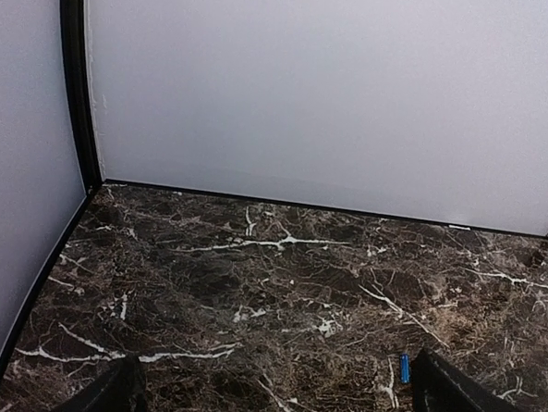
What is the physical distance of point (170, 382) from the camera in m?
0.302

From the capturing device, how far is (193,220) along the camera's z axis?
50.7 cm

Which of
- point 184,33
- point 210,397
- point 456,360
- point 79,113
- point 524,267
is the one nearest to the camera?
point 210,397

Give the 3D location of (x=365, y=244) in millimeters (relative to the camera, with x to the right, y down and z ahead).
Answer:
(158, 67, 530)

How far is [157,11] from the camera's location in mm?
391

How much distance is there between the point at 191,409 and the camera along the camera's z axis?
0.284 meters

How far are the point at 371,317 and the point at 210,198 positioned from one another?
1.099ft

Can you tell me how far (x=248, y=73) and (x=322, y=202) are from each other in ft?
0.920

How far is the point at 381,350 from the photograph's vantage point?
1.230ft

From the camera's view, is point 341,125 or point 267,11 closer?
point 267,11

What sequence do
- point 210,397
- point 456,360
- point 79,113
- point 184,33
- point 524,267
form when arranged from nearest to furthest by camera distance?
point 210,397 < point 456,360 < point 184,33 < point 79,113 < point 524,267

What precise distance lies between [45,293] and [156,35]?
408 millimetres

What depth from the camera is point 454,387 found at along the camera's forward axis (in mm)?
65

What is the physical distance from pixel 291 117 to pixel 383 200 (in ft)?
0.826

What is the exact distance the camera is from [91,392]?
64 millimetres

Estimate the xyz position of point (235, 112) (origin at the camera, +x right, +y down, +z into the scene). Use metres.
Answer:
(-0.063, -0.151, 0.498)

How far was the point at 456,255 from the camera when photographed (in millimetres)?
543

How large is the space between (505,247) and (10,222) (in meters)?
0.931

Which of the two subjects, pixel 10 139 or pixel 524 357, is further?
pixel 524 357

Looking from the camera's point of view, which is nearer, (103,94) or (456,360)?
(456,360)

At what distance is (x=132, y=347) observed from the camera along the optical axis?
325 millimetres

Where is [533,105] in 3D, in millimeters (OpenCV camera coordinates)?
(518, -200, 462)

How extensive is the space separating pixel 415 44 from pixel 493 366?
510 mm
